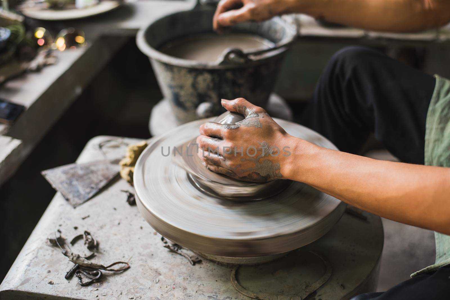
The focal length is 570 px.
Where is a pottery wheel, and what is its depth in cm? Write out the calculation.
Location: (224, 213)
Endpoints: (135, 188), (333, 224)
Span in pixels = √((333 - 135)² + (224 - 188)²) = 201 px
Real span ≈ 26.5 cm
Depth = focal length · real span / span in pixels = 570 · 26.5 / 201 = 75.1 cm
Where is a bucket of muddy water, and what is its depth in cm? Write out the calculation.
Location: (213, 60)
Endpoints: (151, 63), (283, 56)
Span in pixels = √((283 - 151)² + (63 - 56)²) = 132 px
Real span ≈ 27.4 cm
Depth = focal length · real span / span in pixels = 570 · 27.4 / 132 = 118.3 cm
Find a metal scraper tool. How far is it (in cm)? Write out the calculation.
Location: (81, 179)
Endpoints: (51, 185), (118, 172)
Span in pixels = √((118 - 51)² + (185 - 172)²) = 68 px
Real span ≈ 11.1 cm
Depth = focal length · real span / span in pixels = 570 · 11.1 / 68 = 93.0 cm
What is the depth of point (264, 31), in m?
1.29
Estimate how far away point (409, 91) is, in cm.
87.1
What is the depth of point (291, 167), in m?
0.72
